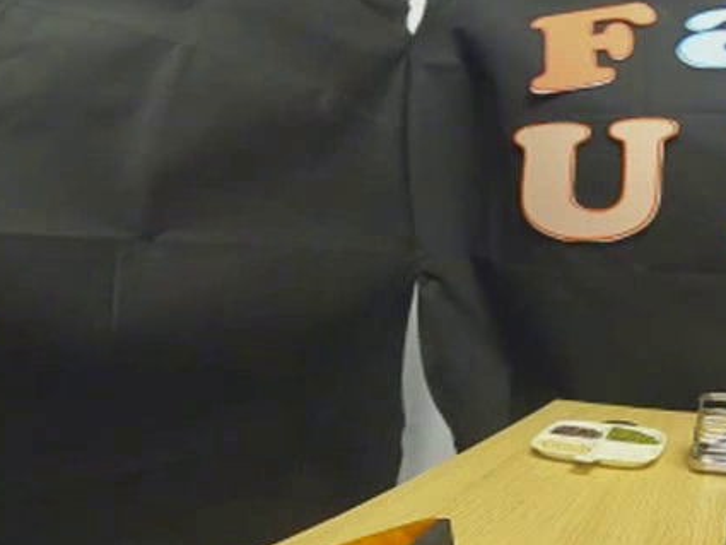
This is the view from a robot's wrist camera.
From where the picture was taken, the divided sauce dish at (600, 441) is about 666 mm away.
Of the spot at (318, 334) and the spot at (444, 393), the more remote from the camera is the spot at (444, 393).
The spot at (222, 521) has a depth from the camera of 825 mm.
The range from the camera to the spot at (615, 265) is 968 mm.
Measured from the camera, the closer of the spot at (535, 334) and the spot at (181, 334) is the spot at (181, 334).
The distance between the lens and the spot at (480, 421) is 1185 mm.
